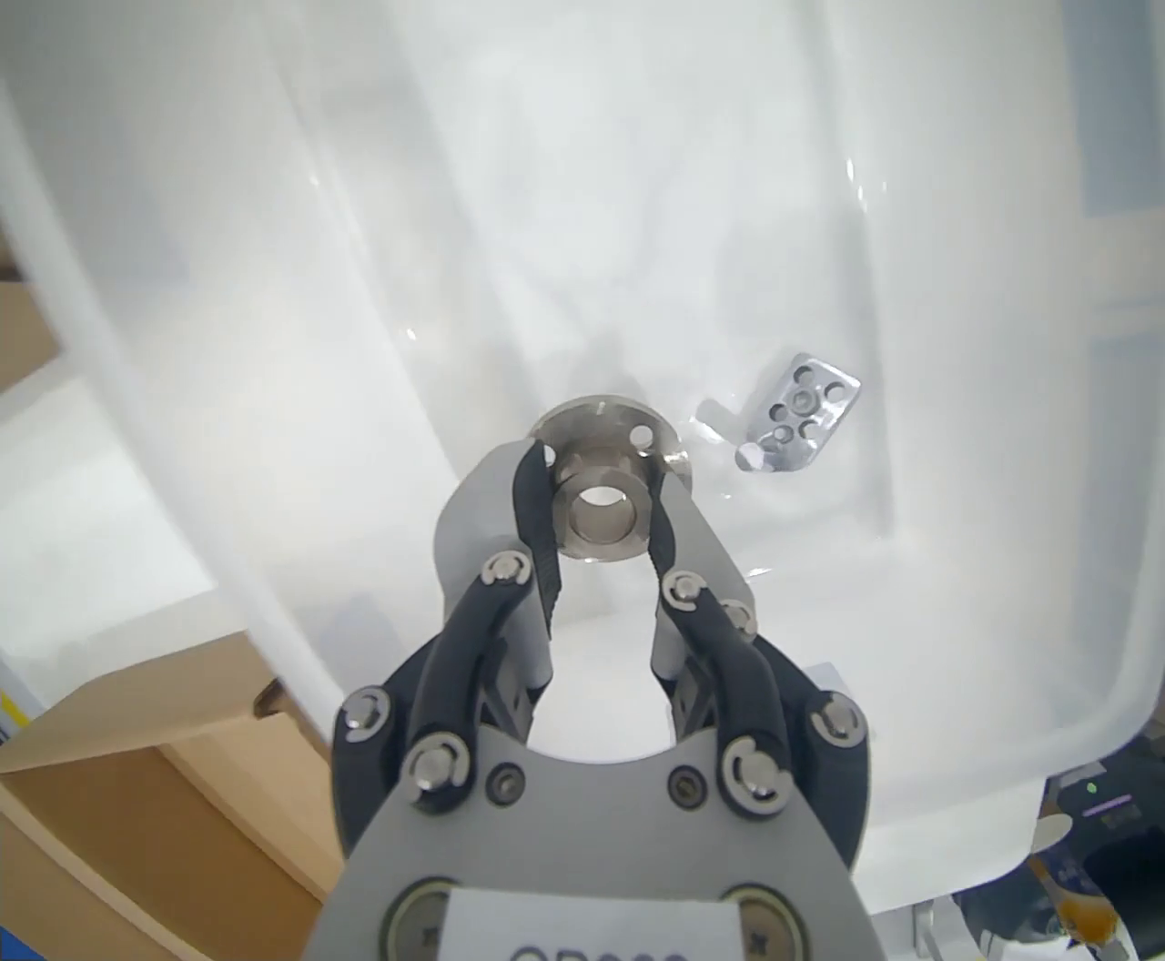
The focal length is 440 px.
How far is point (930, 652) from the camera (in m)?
0.202
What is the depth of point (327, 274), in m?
0.152
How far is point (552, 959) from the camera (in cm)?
4.2
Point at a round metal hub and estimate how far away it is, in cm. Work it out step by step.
Position in the image: (604, 441)
Edges: (596, 395), (636, 554)
Span in pixels = sqrt((636 - 596)**2 + (554 - 395)**2) = 164 px
Actual span ~ 5.0 cm
Distance from the camera = focal length * actual span / span in pixels = 440 * 5.0 / 164 = 13.4 cm
